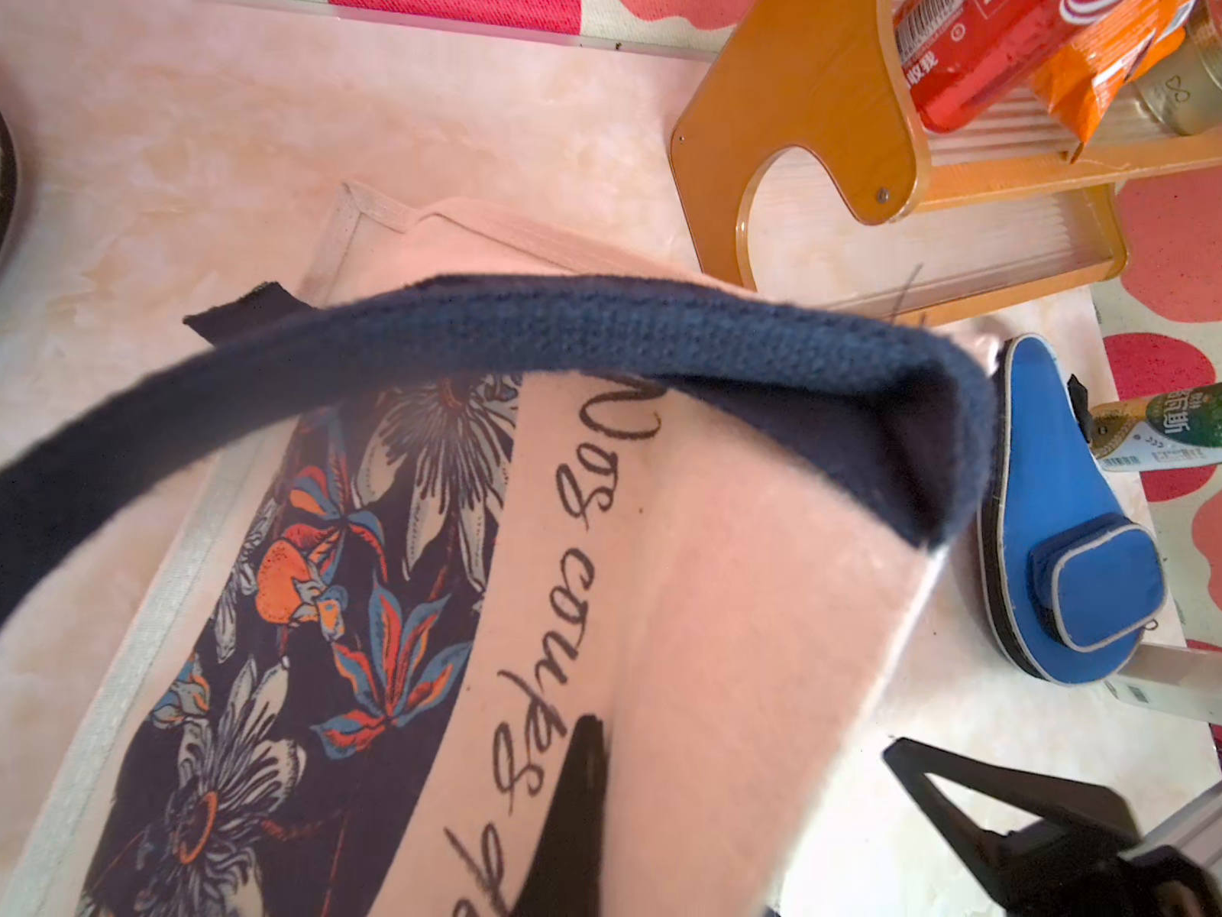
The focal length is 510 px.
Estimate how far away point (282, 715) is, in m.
0.180
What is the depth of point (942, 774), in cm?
21.9
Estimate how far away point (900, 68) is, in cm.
24.2
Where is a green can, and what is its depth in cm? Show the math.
Pixel: (1175, 434)
Edges: (1179, 391), (1192, 467)
Size in the image = √((1192 − 1179)² + (467 − 391)²) = 77 px
Physical size ≈ 6.4 cm
Distance from the camera = focal length × physical size ÷ size in the image = 510 × 6.4 ÷ 77 = 42.4 cm
